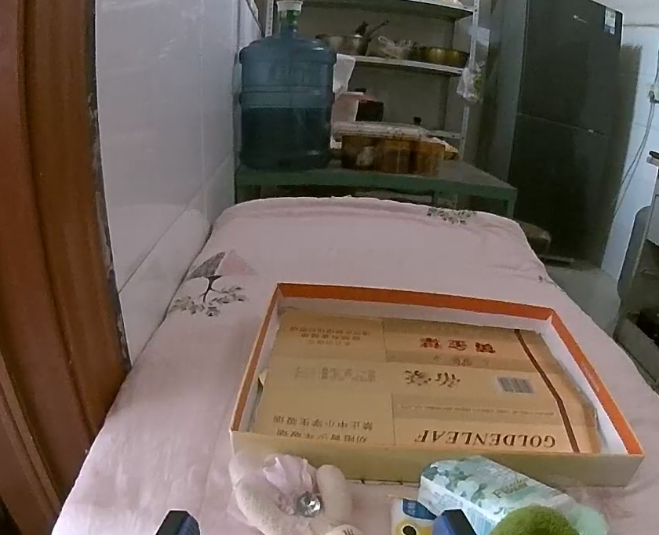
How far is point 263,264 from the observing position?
2.078 ft

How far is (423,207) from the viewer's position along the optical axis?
90.9 cm

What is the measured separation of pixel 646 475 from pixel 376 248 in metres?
0.49

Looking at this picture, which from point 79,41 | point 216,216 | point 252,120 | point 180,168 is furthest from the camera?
point 252,120

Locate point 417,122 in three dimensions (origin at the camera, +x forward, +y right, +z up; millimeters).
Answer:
(2517, 469, 805)

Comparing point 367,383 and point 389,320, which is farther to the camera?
point 389,320

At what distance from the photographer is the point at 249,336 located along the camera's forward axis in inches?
17.93

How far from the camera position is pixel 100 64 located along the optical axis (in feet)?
1.08

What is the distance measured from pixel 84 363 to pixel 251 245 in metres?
0.40

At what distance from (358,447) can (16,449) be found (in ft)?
0.94

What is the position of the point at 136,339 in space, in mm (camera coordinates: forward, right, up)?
(431, -184, -62)

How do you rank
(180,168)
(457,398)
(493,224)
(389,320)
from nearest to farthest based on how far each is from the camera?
(457,398) → (389,320) → (180,168) → (493,224)

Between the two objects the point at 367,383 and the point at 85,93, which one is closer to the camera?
the point at 85,93

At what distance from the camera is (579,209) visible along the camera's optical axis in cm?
238.7

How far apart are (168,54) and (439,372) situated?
482 mm

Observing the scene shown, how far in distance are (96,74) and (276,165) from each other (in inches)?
41.44

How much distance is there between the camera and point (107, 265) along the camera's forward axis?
1.207 feet

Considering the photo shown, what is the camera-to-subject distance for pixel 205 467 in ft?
0.95

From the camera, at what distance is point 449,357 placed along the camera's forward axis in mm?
435

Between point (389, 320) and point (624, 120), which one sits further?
point (624, 120)

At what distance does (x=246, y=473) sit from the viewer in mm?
246

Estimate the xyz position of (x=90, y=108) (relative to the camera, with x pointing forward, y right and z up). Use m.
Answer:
(0.318, -0.173, 0.130)

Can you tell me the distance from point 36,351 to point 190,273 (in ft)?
1.08
